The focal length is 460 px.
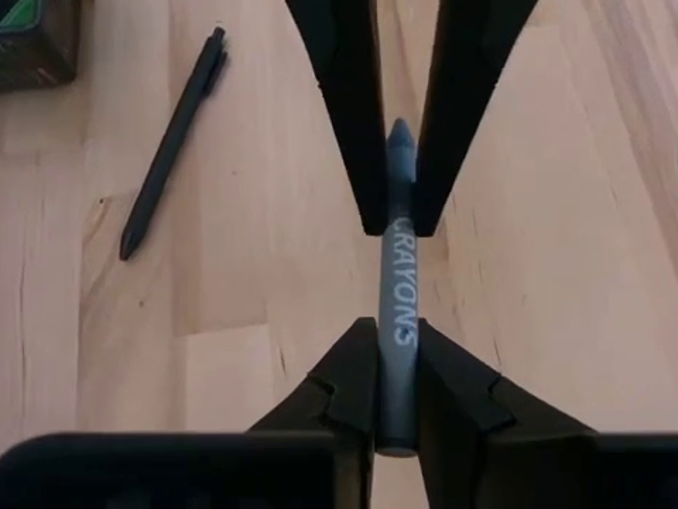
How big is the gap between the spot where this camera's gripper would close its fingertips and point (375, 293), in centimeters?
11.7

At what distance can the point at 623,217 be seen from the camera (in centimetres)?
23.2

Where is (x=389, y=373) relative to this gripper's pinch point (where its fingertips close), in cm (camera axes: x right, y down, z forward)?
(-0.4, 0.3, -2.2)

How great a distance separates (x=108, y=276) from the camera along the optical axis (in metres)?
0.233

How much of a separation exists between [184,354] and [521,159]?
20.0cm

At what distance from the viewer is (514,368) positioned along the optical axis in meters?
0.212

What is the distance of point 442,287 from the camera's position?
0.224 m

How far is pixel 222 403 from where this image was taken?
0.697 ft

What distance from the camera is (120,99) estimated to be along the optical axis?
0.265 metres

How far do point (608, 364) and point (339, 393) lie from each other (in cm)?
19.3

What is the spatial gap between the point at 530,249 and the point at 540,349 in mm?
50

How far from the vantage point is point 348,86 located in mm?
87

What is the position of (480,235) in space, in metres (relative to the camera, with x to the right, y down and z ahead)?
(0.072, -0.010, 0.232)

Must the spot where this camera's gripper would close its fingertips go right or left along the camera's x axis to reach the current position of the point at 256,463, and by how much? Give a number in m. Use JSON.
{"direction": "left", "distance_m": 0.020}

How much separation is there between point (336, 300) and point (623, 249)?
0.147m

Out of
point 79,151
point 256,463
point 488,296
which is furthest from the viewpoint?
point 79,151

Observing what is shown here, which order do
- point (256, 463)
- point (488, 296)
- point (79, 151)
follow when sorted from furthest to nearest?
point (79, 151) → point (488, 296) → point (256, 463)

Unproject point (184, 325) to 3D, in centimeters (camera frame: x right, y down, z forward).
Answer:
(-7.5, 3.5, 22.4)

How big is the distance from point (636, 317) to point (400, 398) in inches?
7.34

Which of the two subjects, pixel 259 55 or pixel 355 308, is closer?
pixel 355 308

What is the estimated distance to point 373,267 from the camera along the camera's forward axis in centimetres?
22.9

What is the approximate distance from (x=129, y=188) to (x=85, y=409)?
0.112 m

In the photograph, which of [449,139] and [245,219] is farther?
[245,219]

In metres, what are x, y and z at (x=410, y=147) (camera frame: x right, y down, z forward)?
(0.018, -0.027, 0.116)

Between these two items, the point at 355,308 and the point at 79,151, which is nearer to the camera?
the point at 355,308

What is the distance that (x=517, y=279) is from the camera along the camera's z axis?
0.224 metres

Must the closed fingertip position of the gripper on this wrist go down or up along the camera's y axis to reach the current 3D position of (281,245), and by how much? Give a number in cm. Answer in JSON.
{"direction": "up", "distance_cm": 2.4}
